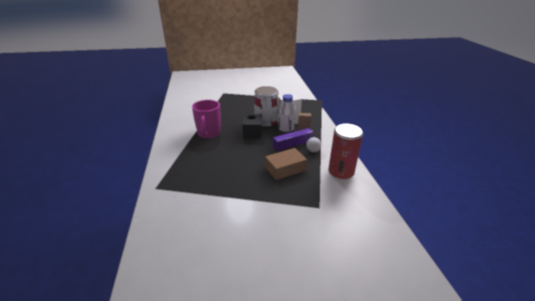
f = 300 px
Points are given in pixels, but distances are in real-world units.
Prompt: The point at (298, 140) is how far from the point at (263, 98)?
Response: Approximately 16 centimeters

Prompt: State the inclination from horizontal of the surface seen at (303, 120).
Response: Approximately 90°

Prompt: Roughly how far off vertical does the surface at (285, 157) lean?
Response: Approximately 90°

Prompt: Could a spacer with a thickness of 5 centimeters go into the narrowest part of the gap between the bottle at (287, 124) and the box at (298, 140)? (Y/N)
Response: N

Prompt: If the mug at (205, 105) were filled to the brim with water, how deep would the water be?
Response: Approximately 8 centimeters

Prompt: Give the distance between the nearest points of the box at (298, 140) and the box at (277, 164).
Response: Approximately 5 centimeters

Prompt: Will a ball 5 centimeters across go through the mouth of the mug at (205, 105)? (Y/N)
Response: Y

